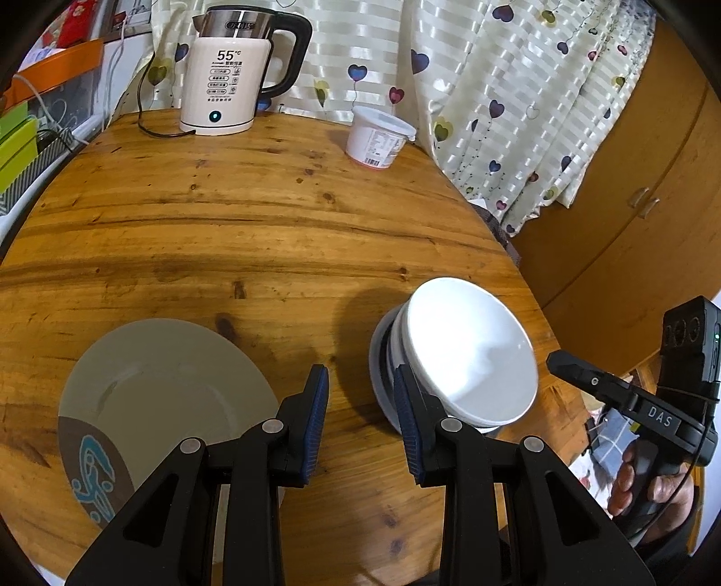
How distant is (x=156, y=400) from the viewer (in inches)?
5.37

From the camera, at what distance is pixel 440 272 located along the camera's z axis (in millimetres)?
330

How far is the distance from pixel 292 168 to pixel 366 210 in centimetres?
12.8

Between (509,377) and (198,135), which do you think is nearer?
(509,377)

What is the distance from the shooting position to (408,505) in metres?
0.16

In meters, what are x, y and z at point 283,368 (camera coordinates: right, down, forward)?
(-0.055, 0.048, 0.192)

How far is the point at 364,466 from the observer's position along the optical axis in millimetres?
169

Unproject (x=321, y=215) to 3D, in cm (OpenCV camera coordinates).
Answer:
(-4.3, -10.2, 31.2)

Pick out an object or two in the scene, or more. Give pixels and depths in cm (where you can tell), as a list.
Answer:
- cream electric kettle (223, 77)
- white plastic tub (381, 140): 39.6 cm
- grey plate (167, 388): 14.2 cm
- white bowl (469, 352)
- round wooden table (271, 217): 28.1 cm

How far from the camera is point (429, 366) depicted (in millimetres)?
149

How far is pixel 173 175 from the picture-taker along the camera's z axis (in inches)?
10.56

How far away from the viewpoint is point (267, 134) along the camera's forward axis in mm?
409

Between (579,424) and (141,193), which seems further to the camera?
(579,424)

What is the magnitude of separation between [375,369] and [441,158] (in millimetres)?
764

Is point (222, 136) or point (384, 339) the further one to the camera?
point (222, 136)

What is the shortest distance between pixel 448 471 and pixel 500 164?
1.05 meters

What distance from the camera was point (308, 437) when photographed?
77mm

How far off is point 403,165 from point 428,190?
0.305 ft
